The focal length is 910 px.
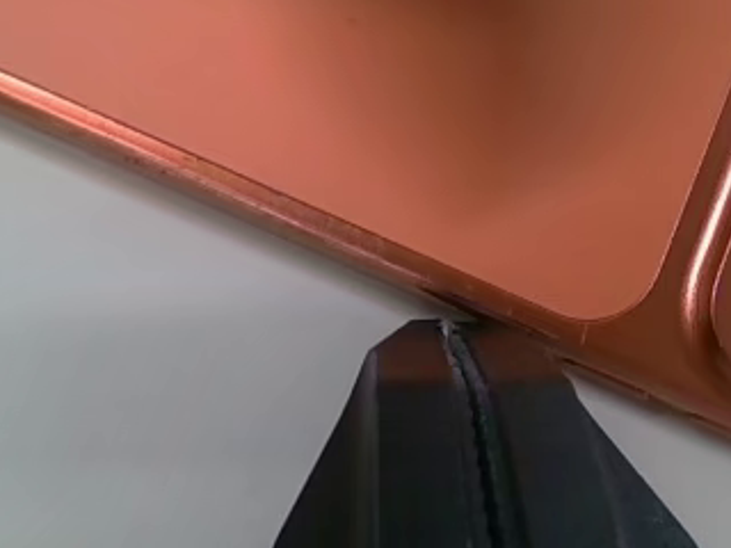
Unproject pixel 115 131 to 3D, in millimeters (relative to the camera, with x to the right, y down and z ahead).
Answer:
(-25, -14, 90)

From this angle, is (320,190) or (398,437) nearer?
(398,437)

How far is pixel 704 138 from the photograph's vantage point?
0.313 ft

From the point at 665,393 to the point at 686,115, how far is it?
0.03m

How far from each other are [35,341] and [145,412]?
1.4 centimetres

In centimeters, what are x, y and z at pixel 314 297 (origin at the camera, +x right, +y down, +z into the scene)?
(-0.6, 0.3, 9.9)

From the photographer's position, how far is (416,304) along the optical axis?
0.10 meters

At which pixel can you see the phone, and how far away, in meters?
(332, 39), 0.092 meters

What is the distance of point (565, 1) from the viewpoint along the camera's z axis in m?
0.10

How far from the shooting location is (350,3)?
9.3 centimetres

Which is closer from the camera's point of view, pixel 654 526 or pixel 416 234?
pixel 654 526

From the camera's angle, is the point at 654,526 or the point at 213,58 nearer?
the point at 654,526

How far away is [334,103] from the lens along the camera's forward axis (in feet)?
0.30

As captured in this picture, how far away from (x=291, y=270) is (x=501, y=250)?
0.076 feet

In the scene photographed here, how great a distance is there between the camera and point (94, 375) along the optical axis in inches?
3.80

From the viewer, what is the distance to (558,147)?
0.09 m

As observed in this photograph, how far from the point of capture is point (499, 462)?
67 mm

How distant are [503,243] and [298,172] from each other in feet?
0.07
